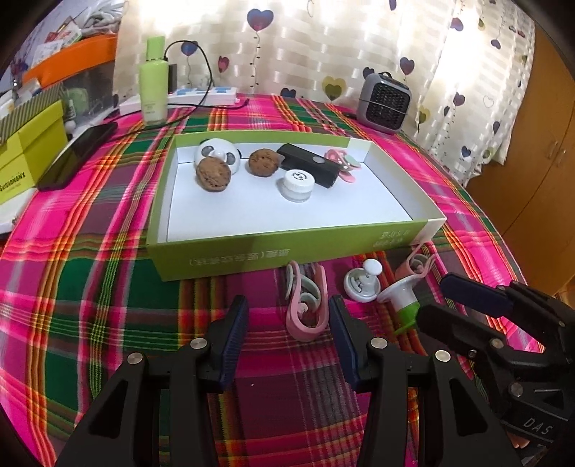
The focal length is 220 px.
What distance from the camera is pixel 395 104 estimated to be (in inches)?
14.57

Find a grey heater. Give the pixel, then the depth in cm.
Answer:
[386,97], 36.2 cm

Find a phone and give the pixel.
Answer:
(77, 155)

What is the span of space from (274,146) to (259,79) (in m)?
0.386

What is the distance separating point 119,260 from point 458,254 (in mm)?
326

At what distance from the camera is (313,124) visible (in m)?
0.348

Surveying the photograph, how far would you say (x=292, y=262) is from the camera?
0.467 feet

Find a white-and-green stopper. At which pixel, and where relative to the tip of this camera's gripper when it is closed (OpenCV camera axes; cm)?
(403, 302), offset (7.3, 0.2, -0.8)

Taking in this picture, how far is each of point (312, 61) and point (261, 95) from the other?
17.3 centimetres

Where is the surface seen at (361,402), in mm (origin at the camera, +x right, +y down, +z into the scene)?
(43, 92, 98)

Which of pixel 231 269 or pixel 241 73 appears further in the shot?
pixel 241 73

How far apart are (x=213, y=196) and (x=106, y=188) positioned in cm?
12.6

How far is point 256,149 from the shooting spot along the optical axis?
0.221 metres

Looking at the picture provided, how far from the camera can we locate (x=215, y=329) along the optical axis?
86 mm

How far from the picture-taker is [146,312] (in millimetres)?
110

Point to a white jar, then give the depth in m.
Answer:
[297, 181], 0.182 m

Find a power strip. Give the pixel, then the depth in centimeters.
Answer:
[198,95], 32.7 centimeters

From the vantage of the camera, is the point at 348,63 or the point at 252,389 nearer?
the point at 252,389

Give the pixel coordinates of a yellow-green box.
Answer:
(28, 158)

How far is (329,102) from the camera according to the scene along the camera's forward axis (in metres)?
0.533

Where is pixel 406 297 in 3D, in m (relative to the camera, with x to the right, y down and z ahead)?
(0.076, 0.034, 0.123)

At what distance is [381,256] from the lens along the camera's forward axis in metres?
0.173

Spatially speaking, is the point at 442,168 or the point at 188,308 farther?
the point at 442,168
